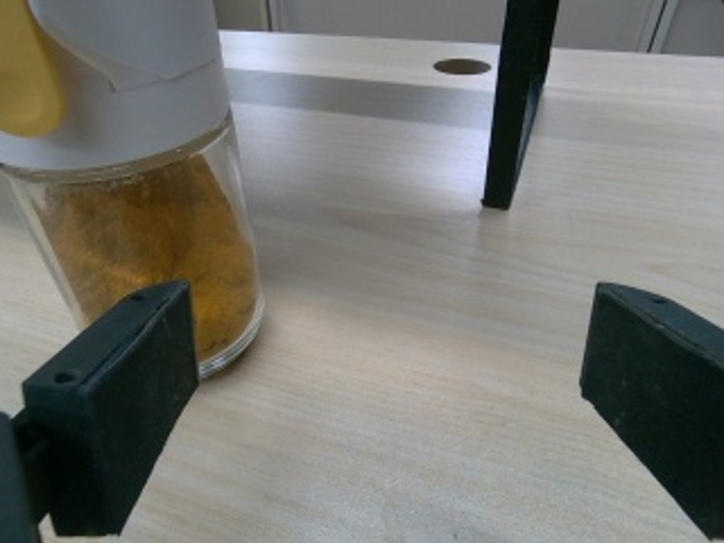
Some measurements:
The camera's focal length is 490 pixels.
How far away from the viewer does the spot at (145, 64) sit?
9.0 centimeters
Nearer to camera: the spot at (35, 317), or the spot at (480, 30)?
the spot at (35, 317)
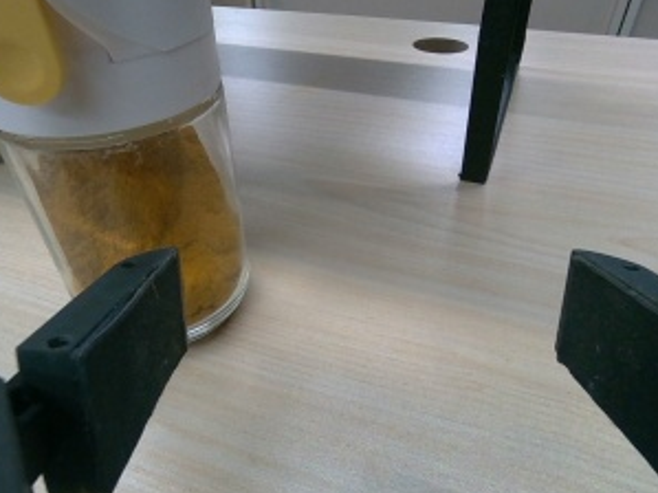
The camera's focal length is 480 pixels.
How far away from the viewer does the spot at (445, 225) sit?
20.2 centimeters
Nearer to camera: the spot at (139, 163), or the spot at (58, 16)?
the spot at (58, 16)
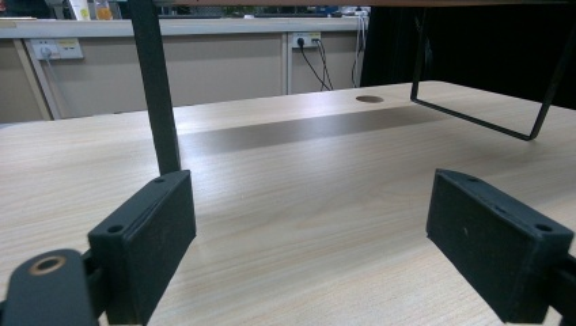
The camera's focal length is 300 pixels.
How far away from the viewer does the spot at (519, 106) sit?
42.6 centimeters
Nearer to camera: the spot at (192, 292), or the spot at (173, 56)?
the spot at (192, 292)
